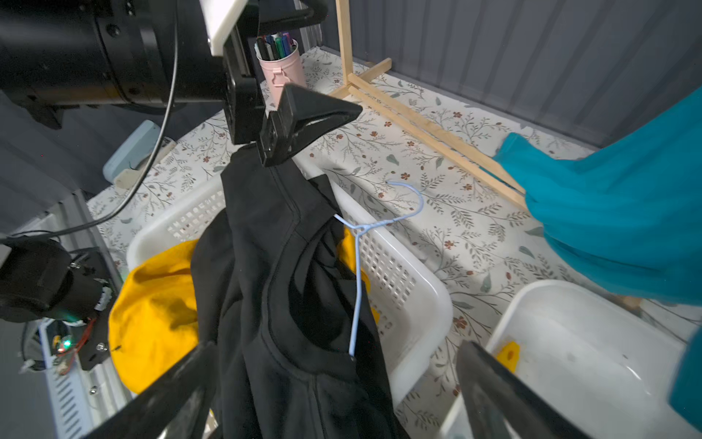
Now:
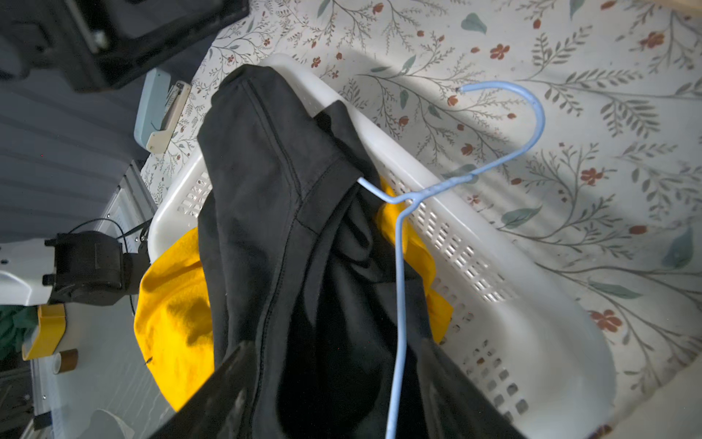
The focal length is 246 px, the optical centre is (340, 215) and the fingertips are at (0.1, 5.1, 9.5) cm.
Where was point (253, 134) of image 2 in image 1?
[266, 181]
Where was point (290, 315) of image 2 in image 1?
[287, 285]
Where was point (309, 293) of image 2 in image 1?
[299, 276]
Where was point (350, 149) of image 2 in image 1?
[329, 200]
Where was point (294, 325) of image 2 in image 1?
[290, 291]
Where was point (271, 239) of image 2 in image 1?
[273, 242]
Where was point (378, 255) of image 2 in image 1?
[338, 266]
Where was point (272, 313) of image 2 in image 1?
[273, 284]
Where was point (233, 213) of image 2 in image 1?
[247, 223]
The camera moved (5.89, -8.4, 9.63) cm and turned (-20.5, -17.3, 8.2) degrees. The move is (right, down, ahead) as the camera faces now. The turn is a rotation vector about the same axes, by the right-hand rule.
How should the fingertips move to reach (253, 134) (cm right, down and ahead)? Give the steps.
Same point in image 1: (266, 181)
Lens distortion: small
Without the rotation = (266, 181) rotated by (20.5, 17.3, -8.2) degrees = (328, 93)
Shift in x = 328 - 253 = 75 px
Pixels from centre = 328 - 340 = -12 px
Depth = (focal length * move right - pixels from centre * move ahead) / shift = (246 * 5.89 - (-12) * 9.63) / 75 = (1448.94 - (-115.56)) / 75 = 1564.5 / 75 = 20.9 cm
Right of the camera ≈ -7.4 cm
Down from the camera ≈ -6.4 cm
Offset = (right, down, depth) - fingertips = (-7.4, -6.4, 20.9) - (0.1, 5.1, 9.5) = (-7.5, -11.5, 11.4) cm
Between the fingers? no
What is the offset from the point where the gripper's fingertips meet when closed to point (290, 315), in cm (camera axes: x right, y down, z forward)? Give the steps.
Same point in image 1: (287, 285)
Lens distortion: small
Without the rotation = (287, 285) rotated by (20.5, 17.3, -8.2) degrees = (367, 196)
Shift in y = 196 - 315 = -119 px
Pixels from centre = 196 - 215 = -19 px
Depth = (focal length * move down - pixels from centre * move ahead) / shift = (246 * (-8.4) - (-19) * 9.63) / (-119) = (-2066.4 - (-182.97)) / (-119) = -1883.43 / (-119) = 15.8 cm
Right of the camera ≈ -3.3 cm
Down from the camera ≈ 6.0 cm
Offset = (right, down, depth) - fingertips = (-3.3, 6.0, 15.8) - (0.1, 5.1, 9.5) = (-3.4, 0.9, 6.3) cm
Between the fingers? no
